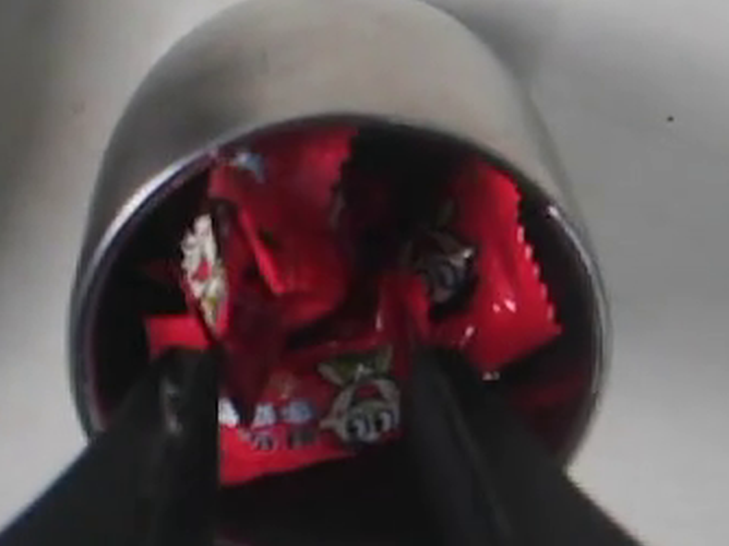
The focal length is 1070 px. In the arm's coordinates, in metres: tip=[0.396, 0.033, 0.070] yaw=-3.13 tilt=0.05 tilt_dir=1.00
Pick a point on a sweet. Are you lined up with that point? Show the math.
Sweet: pixel (293, 413)
Going straight down, the gripper lands at: (320, 329)
Error right in the picture ≈ -0.003 m
Error up in the picture ≈ -0.012 m
Picture right, in the arm's axes = (cos(yaw), sin(yaw)) = (cos(-3.13), sin(-3.13)) = (-1.000, -0.012)
Picture up, in the arm's axes = (-sin(yaw), cos(yaw)) = (0.012, -1.000)
Move = error right × picture right + error up × picture up = -0.003 × (-1.000, -0.012) + (-0.012) × (0.012, -1.000) = (0.003, 0.012) m
New position = tip + move = (0.396, 0.033) + (0.003, 0.012) = (0.399, 0.045) m
Length of the move = √(0.003² + 0.012²) = 0.012 m
Lined up (within 0.02 m)? 0.012 < 0.02, so yes
